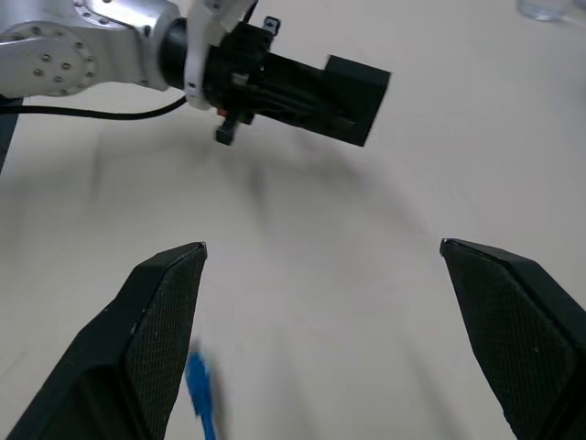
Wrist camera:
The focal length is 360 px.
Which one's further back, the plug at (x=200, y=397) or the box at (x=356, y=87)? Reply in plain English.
I'd go with the box.

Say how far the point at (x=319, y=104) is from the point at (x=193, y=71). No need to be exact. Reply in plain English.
It comes to 0.08 m.

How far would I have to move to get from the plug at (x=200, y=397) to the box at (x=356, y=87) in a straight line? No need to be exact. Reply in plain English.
0.21 m or so.

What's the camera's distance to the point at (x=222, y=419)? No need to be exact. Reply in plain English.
Around 0.19 m.

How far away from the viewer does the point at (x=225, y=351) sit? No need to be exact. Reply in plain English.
The point at (x=225, y=351) sits about 0.22 m away.

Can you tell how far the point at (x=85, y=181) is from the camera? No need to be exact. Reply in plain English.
About 0.30 m from the camera.

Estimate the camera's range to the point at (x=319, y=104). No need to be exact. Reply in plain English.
It's about 0.24 m away.

